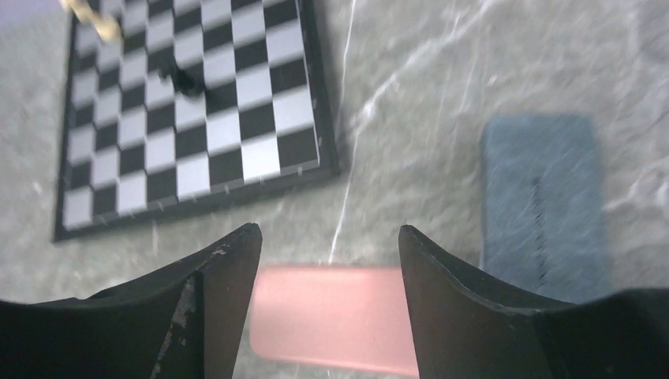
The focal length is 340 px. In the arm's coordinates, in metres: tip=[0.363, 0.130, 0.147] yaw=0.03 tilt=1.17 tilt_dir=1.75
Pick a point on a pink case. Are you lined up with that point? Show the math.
Pink case: pixel (331, 316)
Spot straight below the gripper: (390, 254)
Offset right in the image: about -0.036 m
Offset up in the image: about -0.044 m
Image right, in the arm's axes = (cos(yaw), sin(yaw)) = (cos(0.03), sin(0.03)) = (1.000, 0.030)
Image up, in the arm's axes = (-sin(yaw), cos(yaw)) = (-0.030, 1.000)
Move = offset right * image right + offset up * image up = -0.036 * (1.000, 0.030) + (-0.044) * (-0.030, 1.000) = (-0.035, -0.045) m
Goal = tip + move = (0.363, 0.130) + (-0.035, -0.045) = (0.328, 0.085) m
Distance to move = sqrt((-0.035)^2 + (-0.045)^2) = 0.057 m
Lined up (within 0.02 m)? 0.057 >= 0.02, so no
